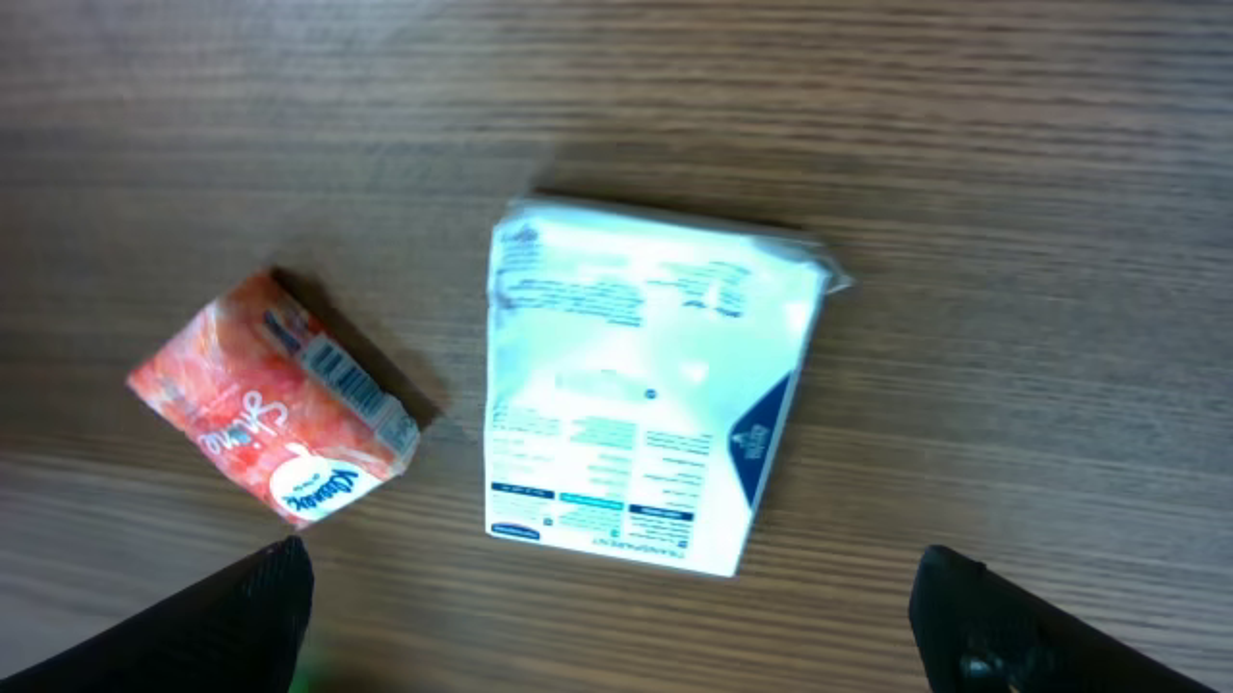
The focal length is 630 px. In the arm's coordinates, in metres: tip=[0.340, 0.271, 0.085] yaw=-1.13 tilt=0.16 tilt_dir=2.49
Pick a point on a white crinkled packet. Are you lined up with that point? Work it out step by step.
White crinkled packet: at (657, 307)
Spot straight below the gripper: (652, 350)
Gap right in the picture ≈ 0.001 m
Gap up in the picture ≈ 0.012 m
Picture right, in the arm's axes = (cos(yaw), sin(yaw)) = (cos(-1.13), sin(-1.13)) = (0.427, -0.904)
Picture up, in the arm's axes = (-sin(yaw), cos(yaw)) = (0.904, 0.427)
Move = gap right * picture right + gap up * picture up = 0.001 * (0.427, -0.904) + 0.012 * (0.904, 0.427) = (0.011, 0.004) m
Target = tip + move = (0.340, 0.271) + (0.011, 0.004) = (0.351, 0.275) m
Length of the move = sqrt(0.011^2 + 0.004^2) = 0.012 m
Lined up (within 0.02 m)? 0.012 < 0.02, so yes
